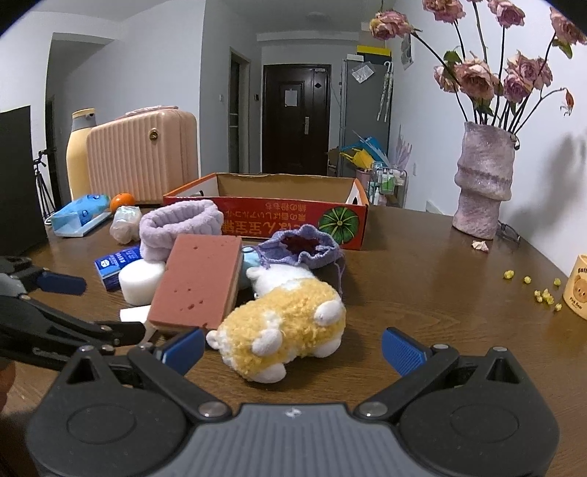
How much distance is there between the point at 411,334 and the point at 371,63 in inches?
126.08

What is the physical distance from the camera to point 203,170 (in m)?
2.803

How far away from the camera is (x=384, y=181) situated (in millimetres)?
1835

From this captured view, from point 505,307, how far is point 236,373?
0.329 meters

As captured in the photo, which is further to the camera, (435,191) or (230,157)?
(230,157)

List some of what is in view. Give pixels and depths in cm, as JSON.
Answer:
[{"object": "vase", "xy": [483, 175], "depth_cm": 42.7}, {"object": "open red cardboard box", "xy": [293, 216], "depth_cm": 39.2}, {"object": "yellow-white plush toy", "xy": [290, 326], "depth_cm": 18.8}, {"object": "lilac fluffy headband", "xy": [177, 223], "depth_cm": 29.8}, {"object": "white foam cylinder", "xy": [141, 280], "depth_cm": 26.0}, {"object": "purple knit pouch", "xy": [301, 246], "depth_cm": 27.3}]

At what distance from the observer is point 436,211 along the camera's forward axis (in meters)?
1.274

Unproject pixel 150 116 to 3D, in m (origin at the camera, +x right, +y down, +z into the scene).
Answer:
(-0.324, -0.336, 0.487)

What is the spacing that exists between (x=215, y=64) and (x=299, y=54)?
2048mm

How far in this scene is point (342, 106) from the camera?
259.9 centimetres

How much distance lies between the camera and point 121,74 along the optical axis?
2201 millimetres

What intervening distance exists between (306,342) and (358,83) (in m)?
3.109

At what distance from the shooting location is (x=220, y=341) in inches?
7.39

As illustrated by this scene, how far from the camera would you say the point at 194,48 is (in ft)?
6.717

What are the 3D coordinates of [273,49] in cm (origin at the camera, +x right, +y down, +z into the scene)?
(-36.9, -376.6, 366.3)

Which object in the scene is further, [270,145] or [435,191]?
[270,145]

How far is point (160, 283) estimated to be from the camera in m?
0.232

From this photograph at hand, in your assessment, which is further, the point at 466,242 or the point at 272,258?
the point at 466,242
